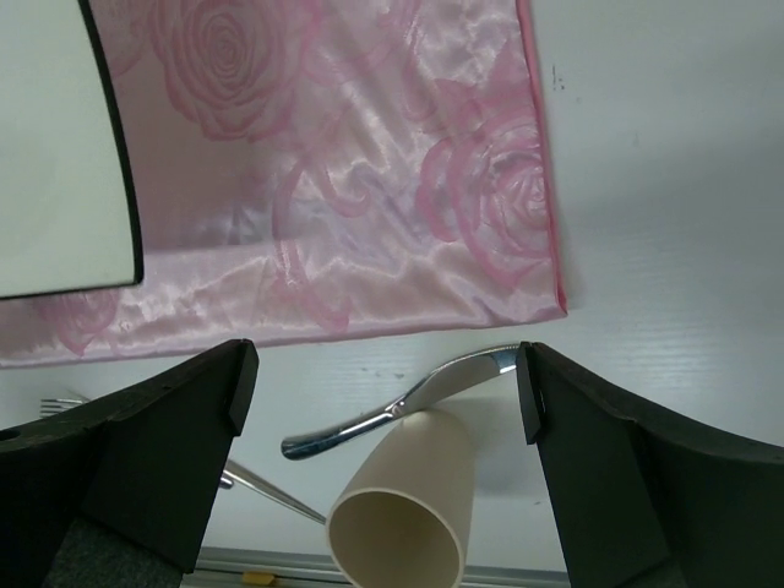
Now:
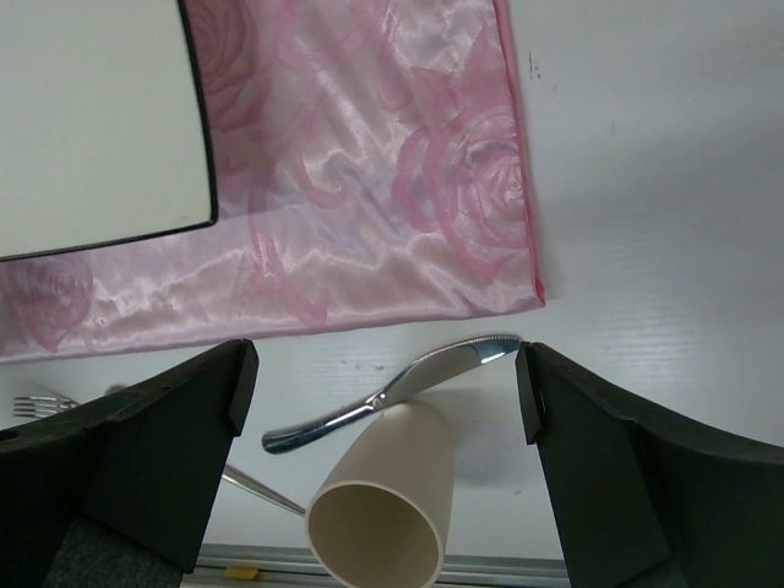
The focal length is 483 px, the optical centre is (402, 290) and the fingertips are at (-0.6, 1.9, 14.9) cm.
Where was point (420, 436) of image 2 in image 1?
[439, 444]
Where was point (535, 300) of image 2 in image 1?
[557, 310]
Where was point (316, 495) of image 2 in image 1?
[337, 502]
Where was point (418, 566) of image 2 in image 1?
[438, 576]
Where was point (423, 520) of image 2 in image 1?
[444, 528]
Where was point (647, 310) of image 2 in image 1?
[670, 321]
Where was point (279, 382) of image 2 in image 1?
[300, 389]
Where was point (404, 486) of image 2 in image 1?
[424, 494]
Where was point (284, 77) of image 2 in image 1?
[310, 89]
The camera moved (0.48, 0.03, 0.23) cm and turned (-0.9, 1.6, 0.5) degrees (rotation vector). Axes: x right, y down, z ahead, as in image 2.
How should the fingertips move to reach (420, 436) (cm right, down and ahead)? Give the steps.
Same point in image 1: (439, 444)
Lens distortion: small
Corrected for the turn = (439, 444) rotated by (0.9, -1.6, -0.5) degrees = (427, 435)
Disparity in x = 427 - 420 = 7 px, too small to triangulate
Depth by eye ≈ 29.4 cm
Right of the camera = (x - centre x) × depth / focal length = (420 - 402) × 29.4 / 483 = 1.1 cm
Down from the camera = (y - centre y) × depth / focal length = (436 - 290) × 29.4 / 483 = 8.9 cm
From the fingertips = (right, down, depth) - fingertips = (1.1, 8.9, 29.4) - (-0.6, 1.9, 14.9) = (1.7, 7.0, 14.5) cm
Would the fingertips close on that exact spot? no
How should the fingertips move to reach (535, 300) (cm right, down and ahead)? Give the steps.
Same point in image 1: (557, 310)
Lens distortion: small
Corrected for the turn = (557, 310) rotated by (0.9, -1.6, -0.5) degrees = (542, 301)
Disparity in x = 542 - 535 = 7 px, too small to triangulate
Depth by eye ≈ 28.2 cm
Right of the camera = (x - centre x) × depth / focal length = (535 - 402) × 28.2 / 483 = 7.8 cm
Down from the camera = (y - centre y) × depth / focal length = (300 - 290) × 28.2 / 483 = 0.6 cm
From the fingertips = (right, down, depth) - fingertips = (7.8, 0.6, 28.2) - (-0.6, 1.9, 14.9) = (8.4, -1.3, 13.3) cm
Would the fingertips close on that exact spot? no
